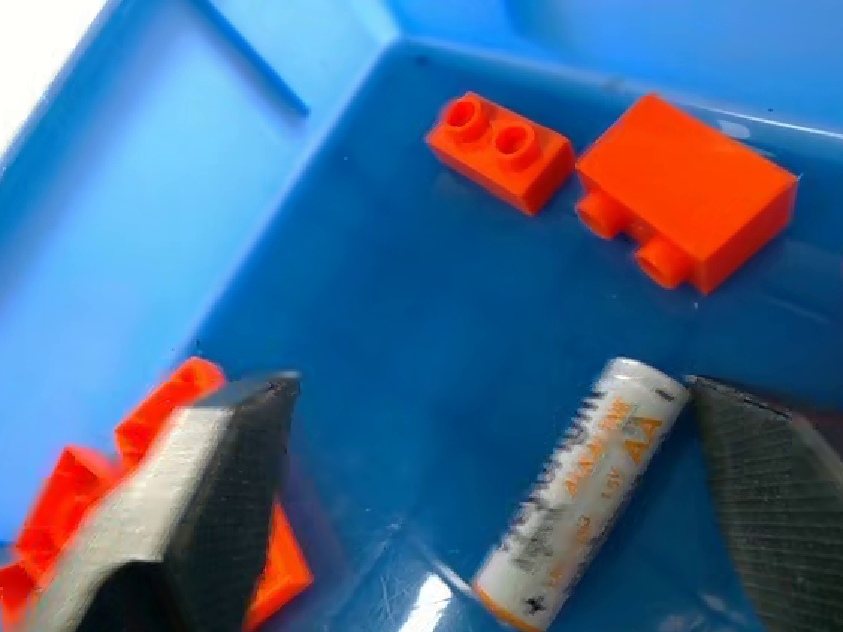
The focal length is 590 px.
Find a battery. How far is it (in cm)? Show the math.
Location: (577, 490)
Edge pixels: (501, 619), (656, 369)
Apparent size = sqrt((656 - 501)^2 + (619 - 369)^2) = 294 px
Actual size ≈ 5.1 cm
Depth = focal length * actual size / apparent size = 590 * 5.1 / 294 = 10.2 cm
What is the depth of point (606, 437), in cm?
10.2
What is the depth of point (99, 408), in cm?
16.9
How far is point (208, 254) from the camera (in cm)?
17.3
